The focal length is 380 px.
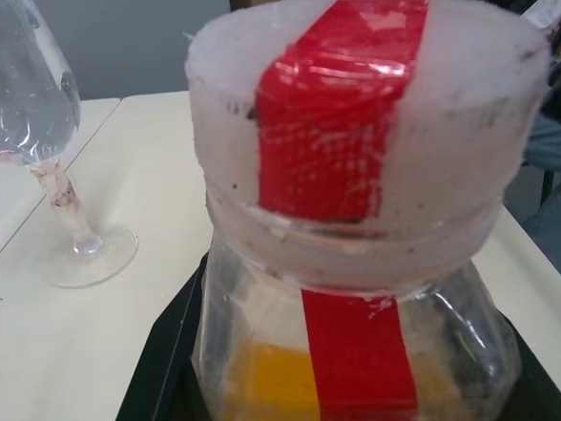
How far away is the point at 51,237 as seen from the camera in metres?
0.325

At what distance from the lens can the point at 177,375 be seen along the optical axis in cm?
6.1

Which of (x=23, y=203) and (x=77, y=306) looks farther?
(x=23, y=203)

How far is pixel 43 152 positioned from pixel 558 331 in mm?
331

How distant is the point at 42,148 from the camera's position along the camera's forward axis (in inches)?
9.03

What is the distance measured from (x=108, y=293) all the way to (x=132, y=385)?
23.2cm

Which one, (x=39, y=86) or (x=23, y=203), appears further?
(x=23, y=203)

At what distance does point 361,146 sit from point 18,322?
0.273m

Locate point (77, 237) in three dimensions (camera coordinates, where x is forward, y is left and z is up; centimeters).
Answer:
(29.1, 15.7, -2.1)

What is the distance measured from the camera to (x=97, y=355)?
229 mm

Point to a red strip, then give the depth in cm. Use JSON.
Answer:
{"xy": [336, 127], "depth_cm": 8.9}

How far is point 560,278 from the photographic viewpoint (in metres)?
0.252

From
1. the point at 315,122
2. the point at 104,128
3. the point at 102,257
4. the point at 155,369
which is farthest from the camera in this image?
the point at 104,128

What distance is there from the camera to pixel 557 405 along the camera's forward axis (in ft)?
0.197

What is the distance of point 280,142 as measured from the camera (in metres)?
0.090

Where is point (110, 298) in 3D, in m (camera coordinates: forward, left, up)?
(0.265, 0.120, -0.062)

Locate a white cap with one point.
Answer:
(359,127)

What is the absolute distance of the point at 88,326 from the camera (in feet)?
0.808
